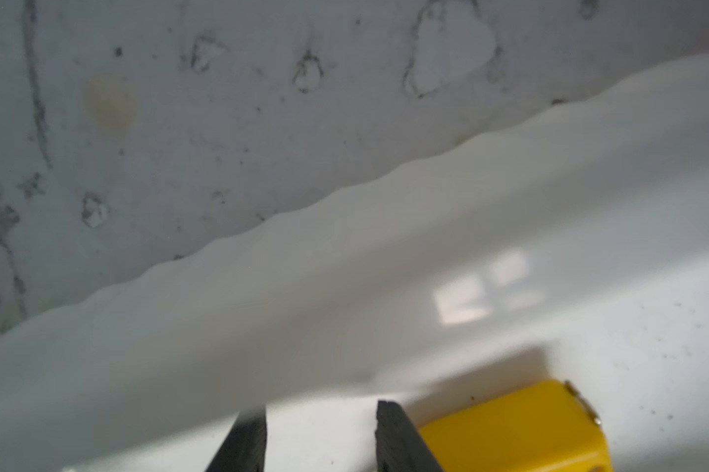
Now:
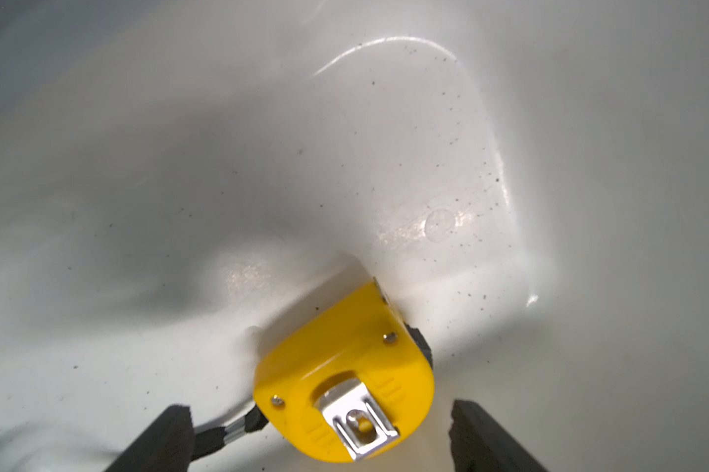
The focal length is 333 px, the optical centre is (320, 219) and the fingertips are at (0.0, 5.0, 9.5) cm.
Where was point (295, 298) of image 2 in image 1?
[447, 379]
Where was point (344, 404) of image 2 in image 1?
out of view
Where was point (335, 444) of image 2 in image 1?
out of view
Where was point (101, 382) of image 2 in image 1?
[208, 435]
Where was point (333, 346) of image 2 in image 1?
[511, 461]
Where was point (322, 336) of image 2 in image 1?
[484, 437]
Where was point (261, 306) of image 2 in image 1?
[407, 385]
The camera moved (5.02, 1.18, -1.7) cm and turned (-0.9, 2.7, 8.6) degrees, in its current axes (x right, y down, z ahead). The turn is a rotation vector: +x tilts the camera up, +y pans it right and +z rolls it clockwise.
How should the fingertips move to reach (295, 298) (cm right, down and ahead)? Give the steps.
Same point in image 1: (447, 379)
Lens distortion: small
Without the rotation = (447, 379) rotated by (0.9, -2.7, -8.6) degrees = (450, 351)
Shift in x = 450 - 295 = 155 px
Pixels from centre = 450 - 320 = 130 px
Depth = (focal length · move right - pixels from centre · move ahead) / shift = (333 · 5.02 - 130 · (-1.7)) / 155 = (1671.66 - (-221)) / 155 = 1892.66 / 155 = 12.2 cm
Right of the camera ≈ -0.9 cm
Down from the camera ≈ 2.7 cm
From the fingertips = (right, down, depth) - fingertips = (-0.9, 2.7, 12.2) - (0.0, 5.0, 9.5) = (-0.9, -2.3, 2.7) cm
Between the fingers? no
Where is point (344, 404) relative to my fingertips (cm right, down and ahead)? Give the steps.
Same point in image 1: out of view, so can't triangulate
Estimated depth ≈ 11.0 cm
Right of the camera ≈ 0.8 cm
Down from the camera ≈ 5.7 cm
From the fingertips = (right, down, depth) - fingertips = (0.8, 5.7, 11.0) - (0.0, 5.0, 9.5) = (0.8, 0.7, 1.5) cm
Between the fingers? maybe
